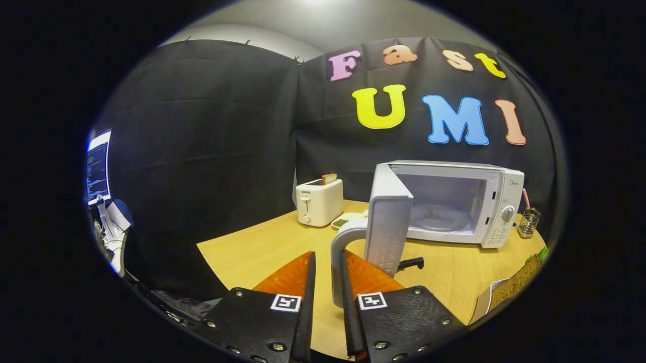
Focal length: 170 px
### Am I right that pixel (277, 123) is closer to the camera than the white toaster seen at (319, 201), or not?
no

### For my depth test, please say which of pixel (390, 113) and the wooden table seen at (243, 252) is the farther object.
pixel (390, 113)

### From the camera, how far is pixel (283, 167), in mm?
1073 mm

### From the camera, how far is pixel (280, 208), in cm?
110 cm

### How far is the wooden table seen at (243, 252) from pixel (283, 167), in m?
0.77 m

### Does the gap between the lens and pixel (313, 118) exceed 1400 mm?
no

